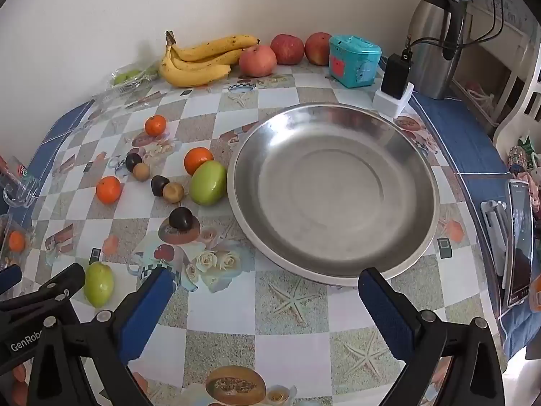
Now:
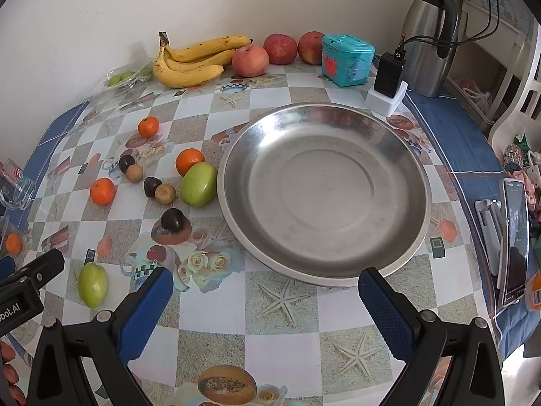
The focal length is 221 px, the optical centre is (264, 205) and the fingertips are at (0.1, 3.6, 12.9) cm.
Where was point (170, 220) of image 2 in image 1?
[179, 219]
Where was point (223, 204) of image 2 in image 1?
[233, 202]
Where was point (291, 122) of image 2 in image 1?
[300, 121]
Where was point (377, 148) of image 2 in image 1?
[385, 149]
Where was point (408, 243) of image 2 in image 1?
[417, 243]
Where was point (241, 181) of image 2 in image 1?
[251, 180]
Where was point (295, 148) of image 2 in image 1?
[305, 148]
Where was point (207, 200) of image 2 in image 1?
[216, 199]
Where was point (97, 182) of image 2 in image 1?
[103, 180]
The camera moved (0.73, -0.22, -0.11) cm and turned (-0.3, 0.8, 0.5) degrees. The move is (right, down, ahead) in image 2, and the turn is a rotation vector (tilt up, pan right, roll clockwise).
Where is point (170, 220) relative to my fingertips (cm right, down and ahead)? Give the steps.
Match in image 1: (179, 219)
Lens distortion: small
With the camera's turn undone = (179, 219) rotated by (0.3, -0.8, -0.5) degrees = (176, 219)
Disparity in x = 176 - 170 = 6 px, too small to triangulate
Depth ≈ 21.9 cm
Right of the camera ≈ -9.9 cm
Down from the camera ≈ 1.5 cm
From the fingertips = (right, down, depth) - fingertips = (-9.9, 1.5, 21.9) - (0.1, 3.6, 12.9) = (-10.0, -2.1, 9.0) cm
Between the fingers? no
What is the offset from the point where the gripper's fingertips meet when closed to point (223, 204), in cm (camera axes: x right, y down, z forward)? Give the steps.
Match in image 1: (233, 202)
Lens distortion: small
With the camera's turn undone = (233, 202) rotated by (0.3, -0.8, -0.5) degrees = (230, 201)
Disparity in x = 230 - 223 = 7 px, too small to triangulate
Depth ≈ 20.4 cm
Right of the camera = (x - centre x) × depth / focal length = (223 - 264) × 20.4 / 221 = -3.8 cm
Down from the camera = (y - centre y) × depth / focal length = (204 - 205) × 20.4 / 221 = -0.1 cm
From the fingertips = (right, down, depth) - fingertips = (-3.8, -0.1, 20.4) - (0.1, 3.6, 12.9) = (-3.9, -3.7, 7.5) cm
Between the fingers? no
